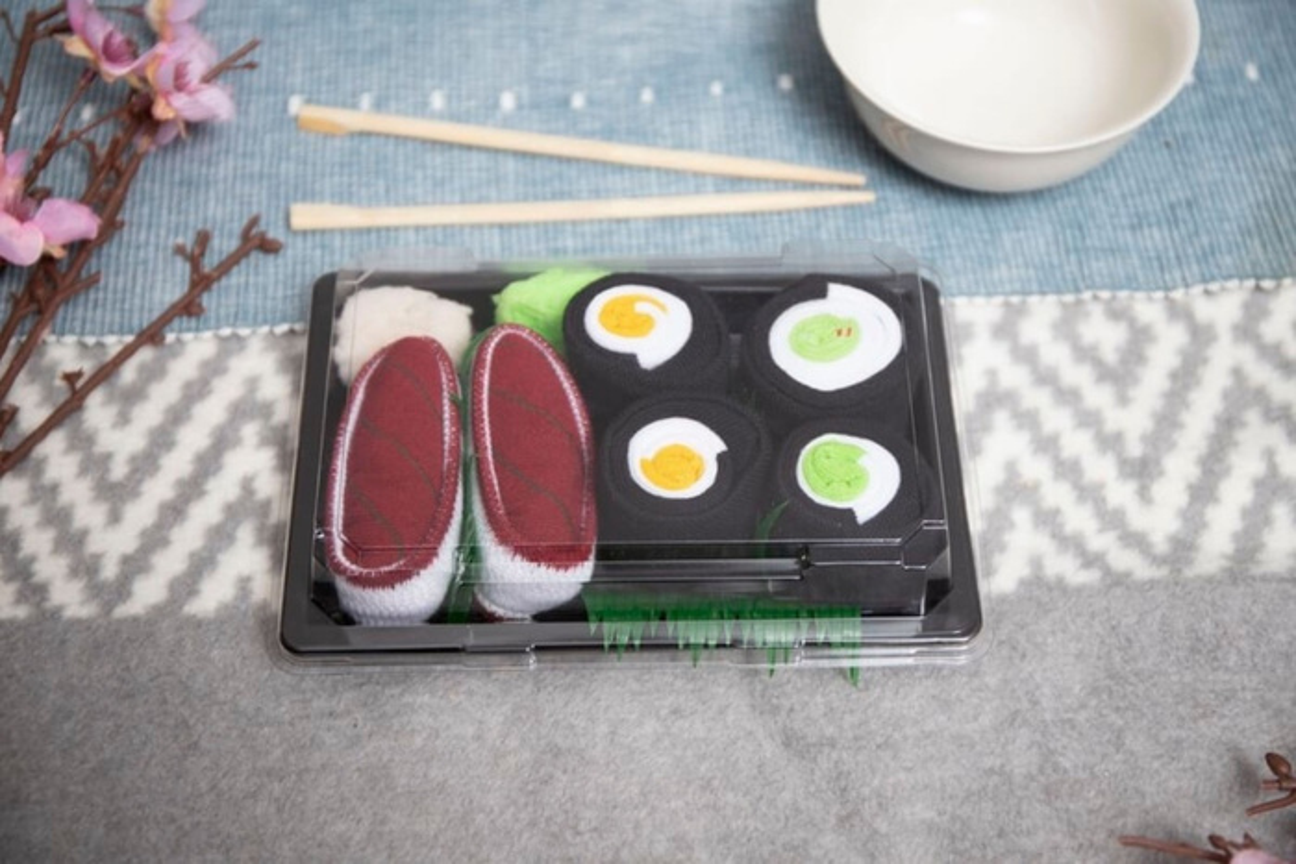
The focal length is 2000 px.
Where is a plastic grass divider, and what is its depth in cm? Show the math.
Pixel: (721, 622)
Edges: (587, 611), (858, 633)
Size in the image = sqrt((858 - 587)**2 + (633 - 611)**2) = 272 px
Actual size ~ 8.5 cm
Depth = focal length * actual size / size in the image = 2000 * 8.5 / 272 = 62.5 cm
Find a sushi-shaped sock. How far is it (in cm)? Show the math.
Pixel: (530, 476)
Edges: (515, 324), (537, 613)
Size in the image = sqrt((537 - 515)**2 + (613 - 324)**2) = 290 px
Actual size ~ 9.0 cm
Depth = focal length * actual size / size in the image = 2000 * 9.0 / 290 = 62.1 cm
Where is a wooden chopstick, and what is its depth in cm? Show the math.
Pixel: (556, 208)
Edges: (289, 219), (872, 197)
Size in the image = sqrt((872 - 289)**2 + (219 - 197)**2) = 583 px
Actual size ~ 21.8 cm
Depth = focal length * actual size / size in the image = 2000 * 21.8 / 583 = 74.8 cm
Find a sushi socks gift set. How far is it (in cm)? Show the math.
Pixel: (630, 467)
Edges: (297, 472), (958, 467)
Size in the image = sqrt((958 - 297)**2 + (472 - 467)**2) = 661 px
Actual size ~ 20.7 cm
Depth = focal length * actual size / size in the image = 2000 * 20.7 / 661 = 62.6 cm
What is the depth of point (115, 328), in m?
0.72
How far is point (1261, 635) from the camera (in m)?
0.65
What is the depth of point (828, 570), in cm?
61.6
